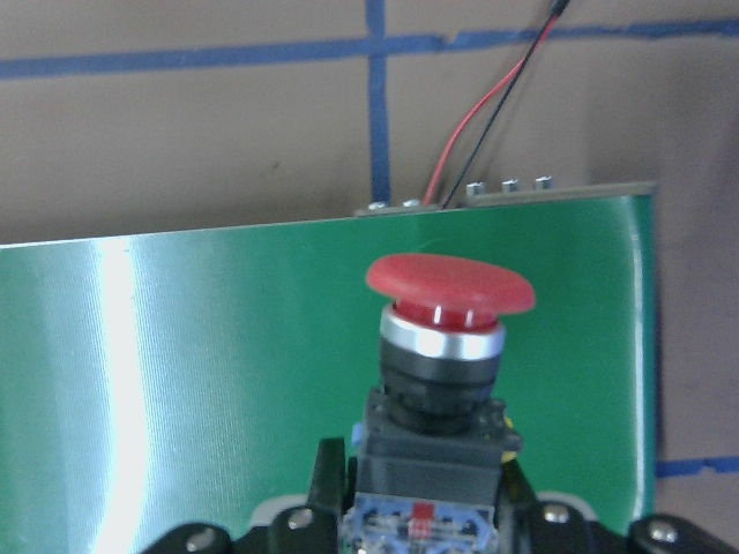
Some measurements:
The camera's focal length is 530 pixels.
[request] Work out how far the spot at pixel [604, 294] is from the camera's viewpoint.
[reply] ~22.2 centimetres
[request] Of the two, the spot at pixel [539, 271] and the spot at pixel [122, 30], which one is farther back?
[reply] The spot at pixel [122, 30]
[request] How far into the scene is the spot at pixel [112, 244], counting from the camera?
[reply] ~21.5 centimetres
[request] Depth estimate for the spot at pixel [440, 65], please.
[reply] ~27.9 centimetres
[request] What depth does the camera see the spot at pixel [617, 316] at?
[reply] ~22.3 centimetres
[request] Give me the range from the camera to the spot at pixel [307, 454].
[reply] ~22.7 centimetres
